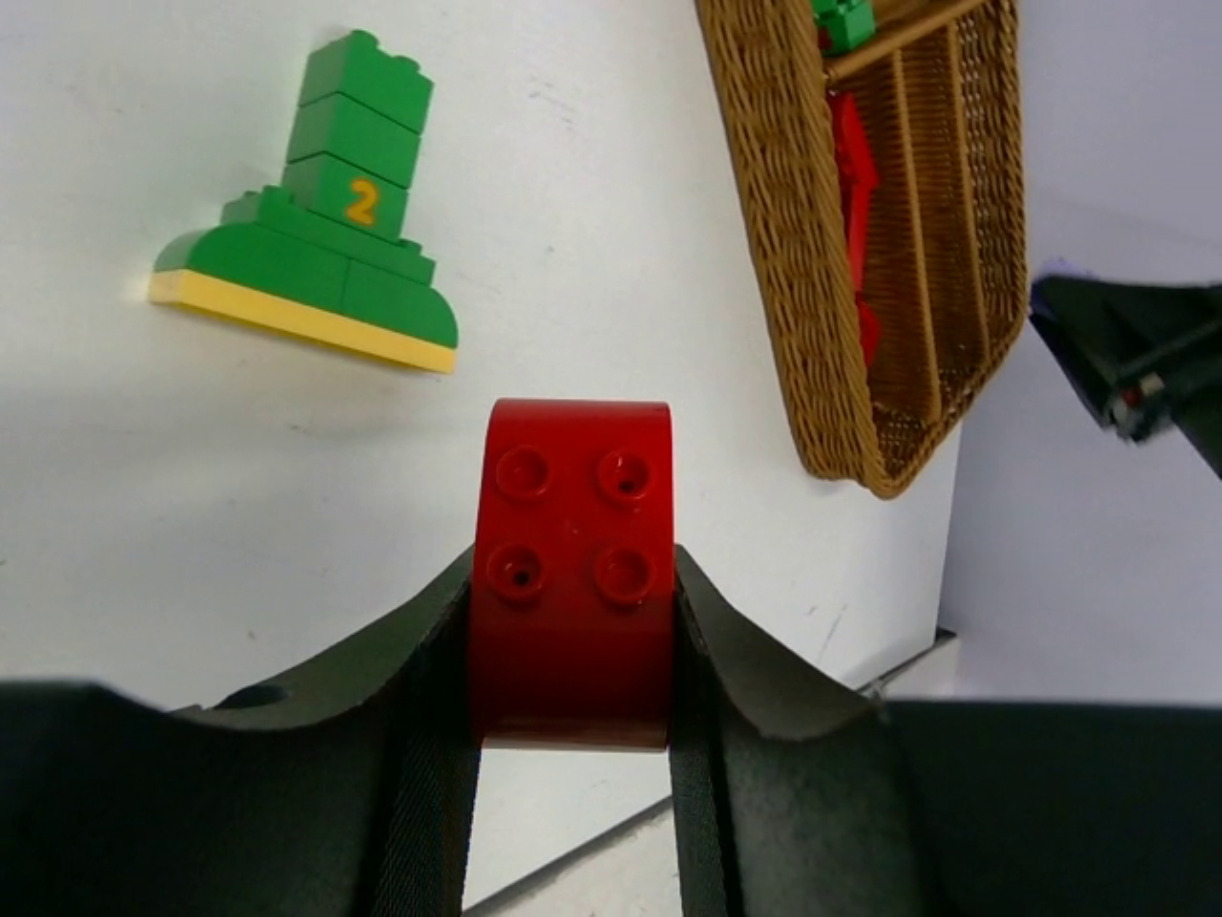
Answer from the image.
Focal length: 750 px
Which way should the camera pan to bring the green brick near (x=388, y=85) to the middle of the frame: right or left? Left
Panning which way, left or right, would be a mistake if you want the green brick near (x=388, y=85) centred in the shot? Right
